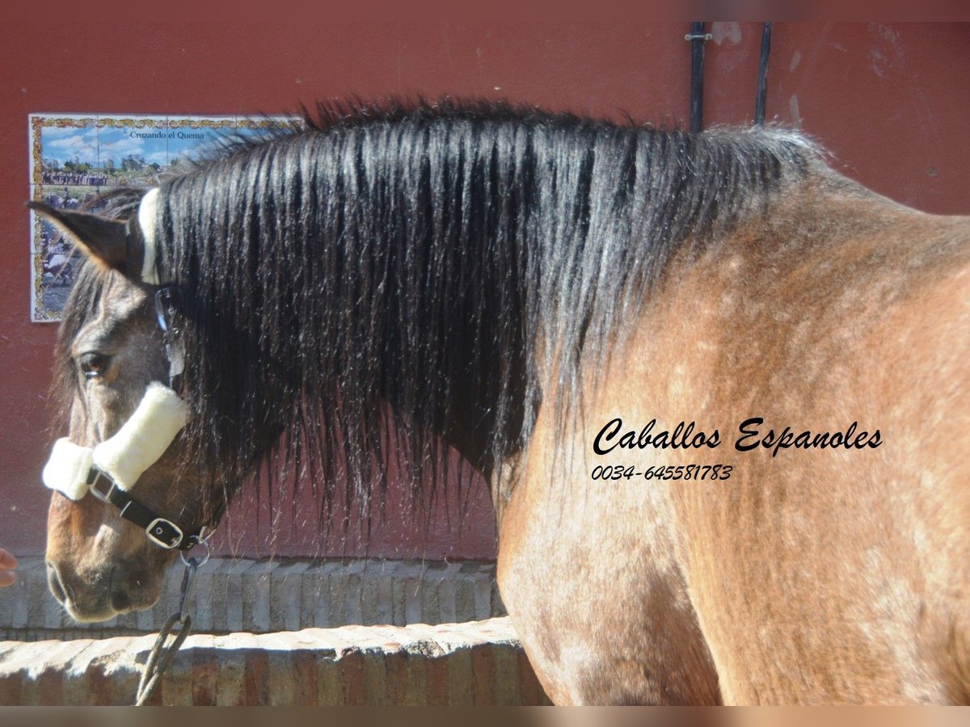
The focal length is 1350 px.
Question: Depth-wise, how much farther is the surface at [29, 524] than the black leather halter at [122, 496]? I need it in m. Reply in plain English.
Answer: Something like 1.08 metres.

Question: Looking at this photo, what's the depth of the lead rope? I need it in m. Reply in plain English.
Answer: Somewhere near 1.92 metres.

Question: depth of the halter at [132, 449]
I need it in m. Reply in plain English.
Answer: 1.75 metres or so.

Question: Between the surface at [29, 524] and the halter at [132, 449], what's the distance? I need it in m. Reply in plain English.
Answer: It's about 1.24 metres.

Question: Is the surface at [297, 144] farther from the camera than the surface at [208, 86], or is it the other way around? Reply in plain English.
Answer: My answer is the surface at [208, 86].

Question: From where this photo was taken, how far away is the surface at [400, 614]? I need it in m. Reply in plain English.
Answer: About 2.85 metres.

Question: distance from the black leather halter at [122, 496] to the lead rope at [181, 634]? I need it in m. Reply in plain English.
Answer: The distance is about 0.26 metres.

